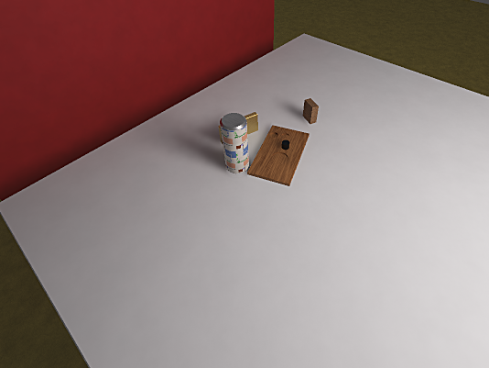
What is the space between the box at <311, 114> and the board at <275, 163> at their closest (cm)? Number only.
4.4
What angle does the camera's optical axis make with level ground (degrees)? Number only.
51
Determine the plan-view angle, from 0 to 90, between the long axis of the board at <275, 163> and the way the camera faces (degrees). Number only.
26
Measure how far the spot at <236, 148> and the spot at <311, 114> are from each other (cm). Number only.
25.1
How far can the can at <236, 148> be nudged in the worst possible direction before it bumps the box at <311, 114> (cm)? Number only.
20.5
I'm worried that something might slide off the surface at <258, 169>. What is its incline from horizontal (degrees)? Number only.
1
